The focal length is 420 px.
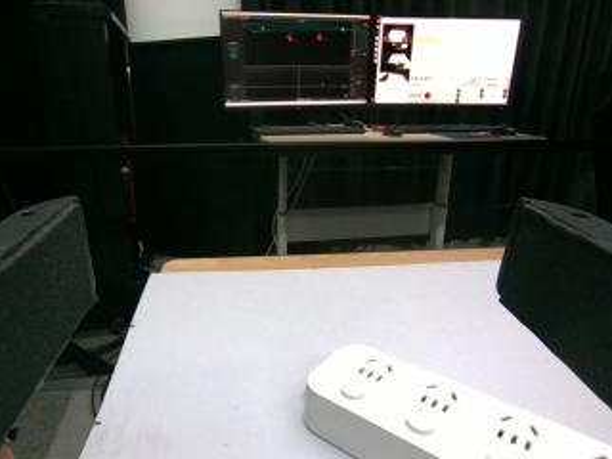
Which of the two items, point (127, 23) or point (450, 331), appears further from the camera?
point (127, 23)

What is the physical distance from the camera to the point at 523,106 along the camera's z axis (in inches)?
102.76

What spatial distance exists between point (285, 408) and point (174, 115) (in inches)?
76.72

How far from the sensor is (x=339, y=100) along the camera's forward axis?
186.4 centimetres

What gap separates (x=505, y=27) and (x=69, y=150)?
5.989 ft

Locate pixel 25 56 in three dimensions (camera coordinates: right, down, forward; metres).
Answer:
(-0.786, -0.487, 1.089)

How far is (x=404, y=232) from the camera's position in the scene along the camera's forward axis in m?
2.11

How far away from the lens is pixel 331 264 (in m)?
0.63

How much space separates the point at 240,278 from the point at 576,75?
9.338 feet

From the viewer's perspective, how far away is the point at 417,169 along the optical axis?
8.211 feet

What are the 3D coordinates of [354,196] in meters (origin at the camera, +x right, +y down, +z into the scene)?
(0.284, -0.199, 2.523)

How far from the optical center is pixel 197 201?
2.12m

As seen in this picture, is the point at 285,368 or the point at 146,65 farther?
the point at 146,65

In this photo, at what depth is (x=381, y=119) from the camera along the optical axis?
94.12 inches

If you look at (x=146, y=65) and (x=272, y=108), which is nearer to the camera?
(x=272, y=108)

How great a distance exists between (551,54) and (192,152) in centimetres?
236.5

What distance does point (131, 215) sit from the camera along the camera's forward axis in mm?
1551

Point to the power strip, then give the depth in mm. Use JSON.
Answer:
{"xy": [435, 406], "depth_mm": 258}
